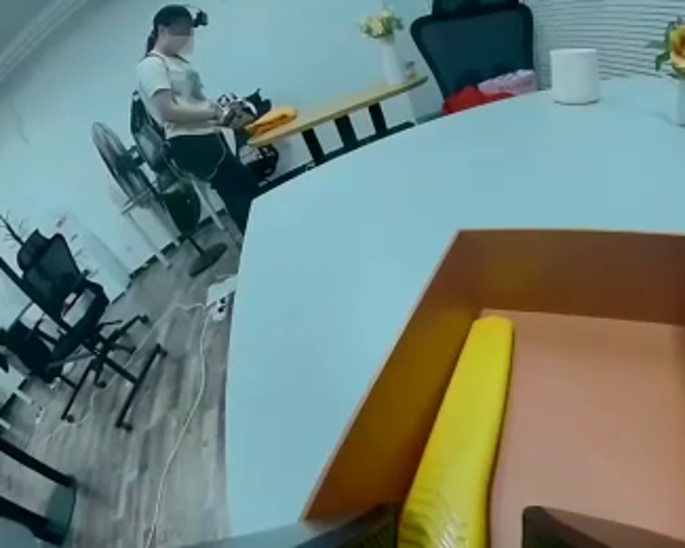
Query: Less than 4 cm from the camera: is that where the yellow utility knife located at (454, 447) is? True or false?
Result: False.
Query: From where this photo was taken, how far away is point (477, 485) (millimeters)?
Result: 94 mm.
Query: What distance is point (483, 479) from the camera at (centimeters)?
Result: 9.6 cm.
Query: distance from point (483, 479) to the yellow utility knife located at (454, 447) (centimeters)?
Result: 1.8 cm.
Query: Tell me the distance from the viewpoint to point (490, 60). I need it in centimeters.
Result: 117.7 cm.
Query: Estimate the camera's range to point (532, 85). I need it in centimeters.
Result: 110.0 cm.
